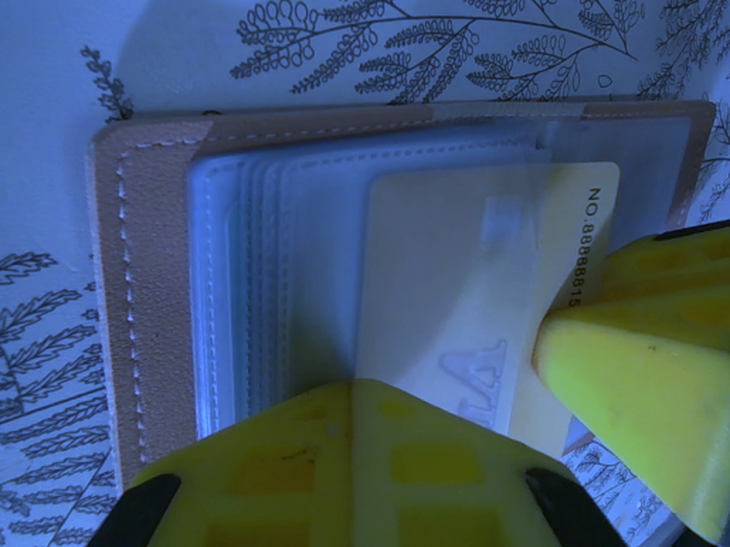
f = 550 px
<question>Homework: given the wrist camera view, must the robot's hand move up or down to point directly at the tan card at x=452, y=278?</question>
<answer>Up</answer>
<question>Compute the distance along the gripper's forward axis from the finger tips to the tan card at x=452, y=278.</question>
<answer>1.6 centimetres</answer>
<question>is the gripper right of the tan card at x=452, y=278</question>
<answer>No</answer>
